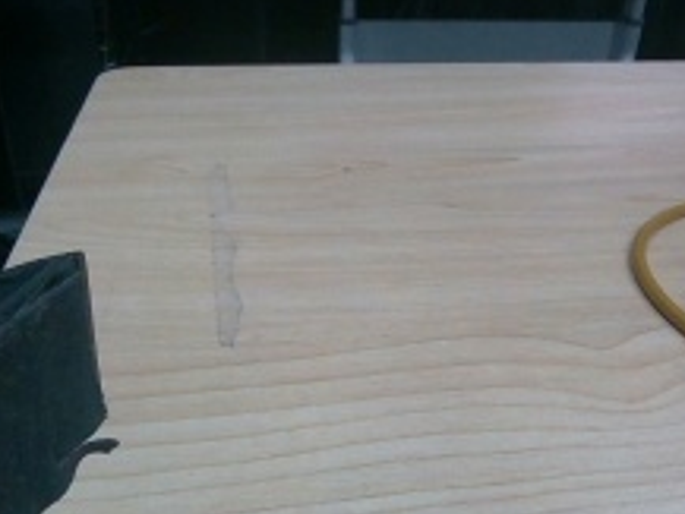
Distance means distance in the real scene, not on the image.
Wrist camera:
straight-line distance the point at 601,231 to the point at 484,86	22 centimeters.
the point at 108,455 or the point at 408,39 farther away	The point at 408,39.
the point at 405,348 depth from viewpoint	22 centimeters.
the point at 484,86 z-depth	48 centimeters.
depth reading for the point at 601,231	29 centimeters.
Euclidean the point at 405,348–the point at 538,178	16 centimeters.
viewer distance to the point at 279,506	17 centimeters.
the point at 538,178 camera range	34 centimeters.
